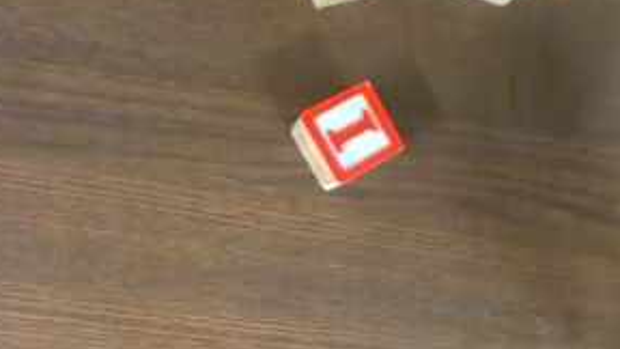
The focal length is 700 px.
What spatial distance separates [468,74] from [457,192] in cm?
5.3

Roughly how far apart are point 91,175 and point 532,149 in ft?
0.612

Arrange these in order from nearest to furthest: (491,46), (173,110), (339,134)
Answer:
(339,134)
(173,110)
(491,46)

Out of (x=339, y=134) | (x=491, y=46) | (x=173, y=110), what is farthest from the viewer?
(x=491, y=46)

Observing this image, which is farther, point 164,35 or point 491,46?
point 491,46

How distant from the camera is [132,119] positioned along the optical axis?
285 millimetres

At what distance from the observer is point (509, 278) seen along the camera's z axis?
0.300m

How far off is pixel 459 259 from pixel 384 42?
0.100 metres

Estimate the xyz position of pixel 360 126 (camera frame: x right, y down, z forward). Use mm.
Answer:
(20, -18, 267)

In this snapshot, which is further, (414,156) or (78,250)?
(414,156)

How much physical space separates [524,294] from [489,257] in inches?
0.91

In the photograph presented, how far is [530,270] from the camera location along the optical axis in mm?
302

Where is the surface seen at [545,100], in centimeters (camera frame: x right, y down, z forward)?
(10.9, -3.4, 31.4)

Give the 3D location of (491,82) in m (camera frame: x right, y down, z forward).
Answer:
(0.082, -0.041, 0.311)

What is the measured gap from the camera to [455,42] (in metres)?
0.311

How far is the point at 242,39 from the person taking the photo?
0.296 m

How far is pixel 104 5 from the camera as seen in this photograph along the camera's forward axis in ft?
0.948

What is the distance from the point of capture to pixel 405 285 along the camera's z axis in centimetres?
29.3

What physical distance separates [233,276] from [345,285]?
1.80 inches

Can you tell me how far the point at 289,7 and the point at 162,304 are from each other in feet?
0.432

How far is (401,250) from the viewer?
29.5 centimetres

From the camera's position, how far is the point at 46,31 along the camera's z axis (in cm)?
28.4
